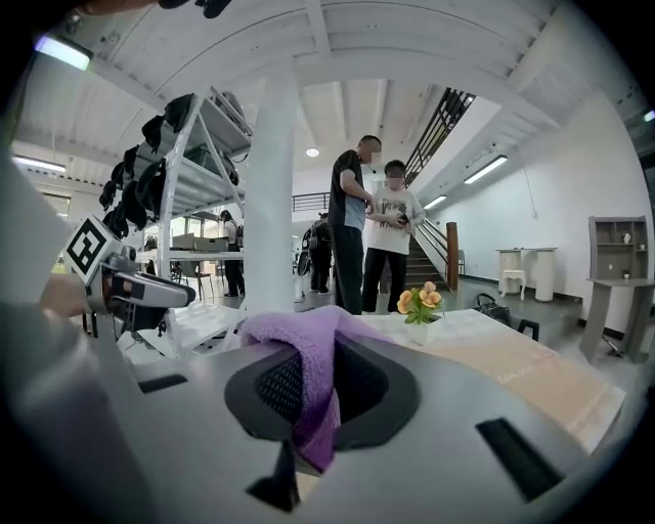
How do the spot at x=381, y=200 and the spot at x=409, y=167 compare, which is closer to the camera?
Answer:
The spot at x=381, y=200 is nearer the lens.
Range to the spot at x=264, y=195?
Answer:
2.7 feet.
If you measured straight from the spot at x=421, y=279 to the spot at x=351, y=165 with a ruler, what would you get?
Answer:
It's about 8.6 feet.
How far into the scene is the spot at x=419, y=284, counting from the camera?
Answer:
The depth is 8.8 feet.
